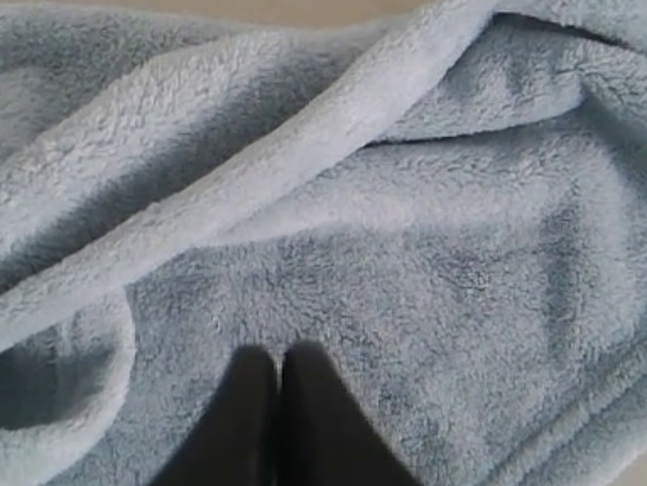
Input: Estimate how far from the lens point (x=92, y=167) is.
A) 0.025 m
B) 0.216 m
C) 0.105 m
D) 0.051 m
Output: B
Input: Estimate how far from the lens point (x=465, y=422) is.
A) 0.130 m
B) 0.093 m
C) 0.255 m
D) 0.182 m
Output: C
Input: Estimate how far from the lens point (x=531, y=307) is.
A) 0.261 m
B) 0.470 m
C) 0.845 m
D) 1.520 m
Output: A
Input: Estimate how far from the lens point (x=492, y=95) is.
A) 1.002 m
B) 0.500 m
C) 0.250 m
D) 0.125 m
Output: C
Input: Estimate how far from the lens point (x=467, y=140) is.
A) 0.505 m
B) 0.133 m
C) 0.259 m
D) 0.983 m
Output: C
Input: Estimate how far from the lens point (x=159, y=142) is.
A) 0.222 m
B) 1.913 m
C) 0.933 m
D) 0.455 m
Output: A
